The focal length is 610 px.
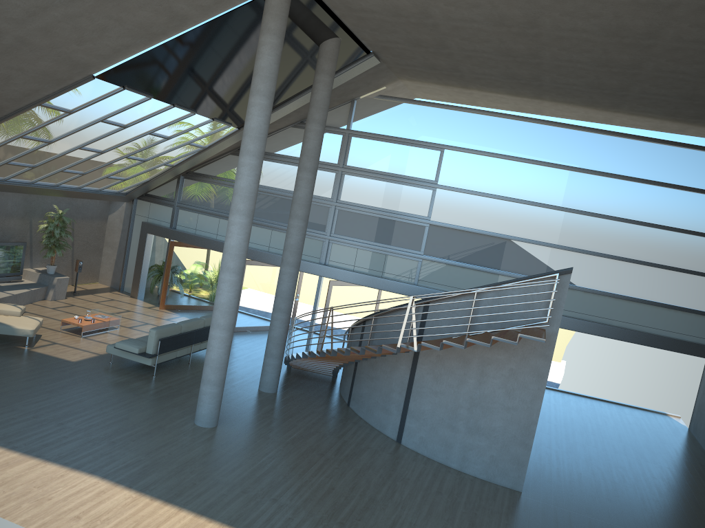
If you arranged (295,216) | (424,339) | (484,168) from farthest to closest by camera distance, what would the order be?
(484,168) → (295,216) → (424,339)

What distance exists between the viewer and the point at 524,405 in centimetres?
957

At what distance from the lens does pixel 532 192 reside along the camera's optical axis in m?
14.6

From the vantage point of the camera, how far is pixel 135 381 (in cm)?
1125

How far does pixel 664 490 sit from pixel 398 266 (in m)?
7.39

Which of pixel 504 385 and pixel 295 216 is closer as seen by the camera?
pixel 504 385

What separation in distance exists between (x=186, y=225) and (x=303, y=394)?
7397 millimetres

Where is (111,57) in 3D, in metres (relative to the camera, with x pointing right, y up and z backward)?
(-3.86, 3.31, -9.76)

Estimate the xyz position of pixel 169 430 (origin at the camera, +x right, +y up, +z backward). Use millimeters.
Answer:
(-2836, -2580, -9473)

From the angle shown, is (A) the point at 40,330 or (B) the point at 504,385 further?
(A) the point at 40,330

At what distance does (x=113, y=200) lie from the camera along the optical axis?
17723 mm

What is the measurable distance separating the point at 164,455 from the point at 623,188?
37.8 ft

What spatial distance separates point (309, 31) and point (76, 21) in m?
3.91

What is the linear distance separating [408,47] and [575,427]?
352 inches

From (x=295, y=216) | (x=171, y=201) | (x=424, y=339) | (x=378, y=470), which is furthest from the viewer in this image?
(x=171, y=201)

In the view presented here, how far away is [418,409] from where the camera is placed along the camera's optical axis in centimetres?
1047

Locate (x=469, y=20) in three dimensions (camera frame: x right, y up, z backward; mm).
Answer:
(1829, 3826, -9571)

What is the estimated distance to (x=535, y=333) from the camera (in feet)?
28.6

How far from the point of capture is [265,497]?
26.2 ft

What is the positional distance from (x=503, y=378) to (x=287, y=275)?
4513 millimetres

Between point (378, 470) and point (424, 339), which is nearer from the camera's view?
point (378, 470)

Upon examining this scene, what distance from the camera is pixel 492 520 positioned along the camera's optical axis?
28.0 feet

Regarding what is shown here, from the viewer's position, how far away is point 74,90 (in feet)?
34.2
